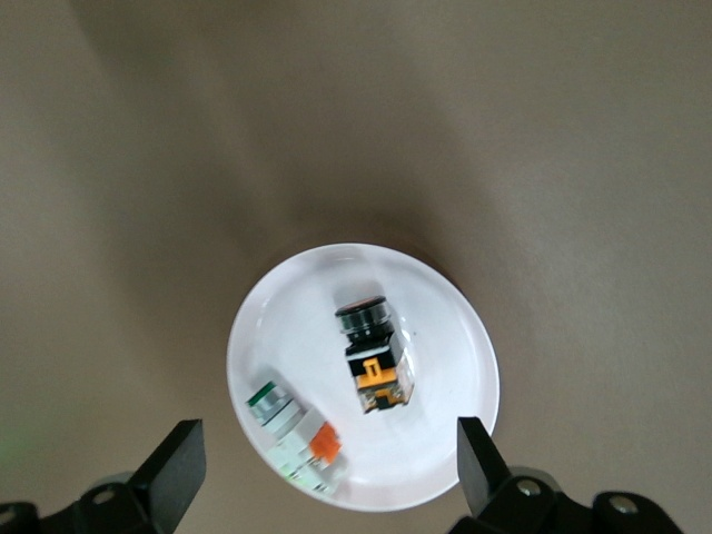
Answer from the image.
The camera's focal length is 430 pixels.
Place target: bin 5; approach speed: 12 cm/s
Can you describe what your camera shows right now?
Two small push-button-like components, one mostly black and one mostly white, lie on a round white plate on a plain brownish surface, with dark gripper fingers at the bottom corners.
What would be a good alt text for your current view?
Two small electrical-looking parts on a white plate, seen from above between a robot's gripper fingers.
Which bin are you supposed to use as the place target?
The place target is bin 5.
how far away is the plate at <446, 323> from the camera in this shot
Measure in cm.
27.4
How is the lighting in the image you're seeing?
The lighting is dim and uneven, with soft shadows falling across the brownish surface.
